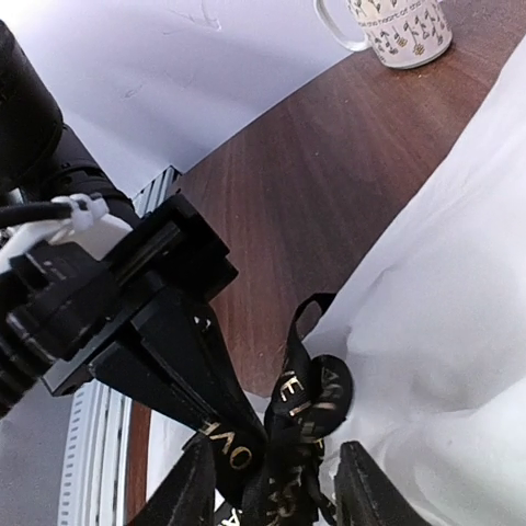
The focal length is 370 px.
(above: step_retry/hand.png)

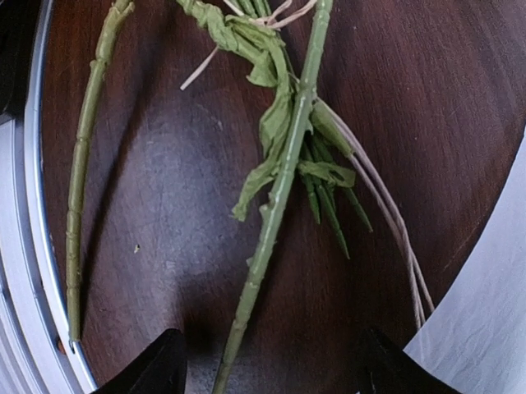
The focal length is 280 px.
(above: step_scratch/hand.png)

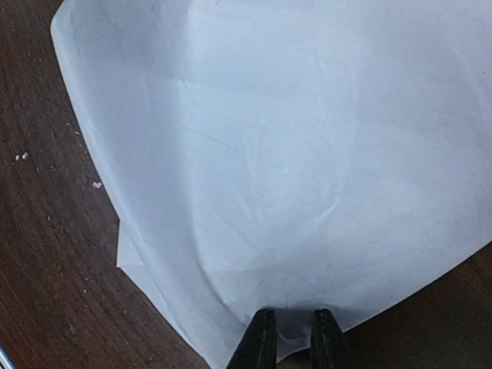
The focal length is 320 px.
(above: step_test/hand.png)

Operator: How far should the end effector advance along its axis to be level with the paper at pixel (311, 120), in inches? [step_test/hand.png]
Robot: 1.3
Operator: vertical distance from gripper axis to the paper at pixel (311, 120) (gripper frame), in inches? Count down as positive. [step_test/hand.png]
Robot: -2.3
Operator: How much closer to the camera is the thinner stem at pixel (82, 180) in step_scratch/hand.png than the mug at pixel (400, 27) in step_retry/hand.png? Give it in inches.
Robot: 8.0
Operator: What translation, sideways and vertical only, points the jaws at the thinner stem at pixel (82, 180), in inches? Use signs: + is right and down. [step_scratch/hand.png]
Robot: (-2.6, -2.3)
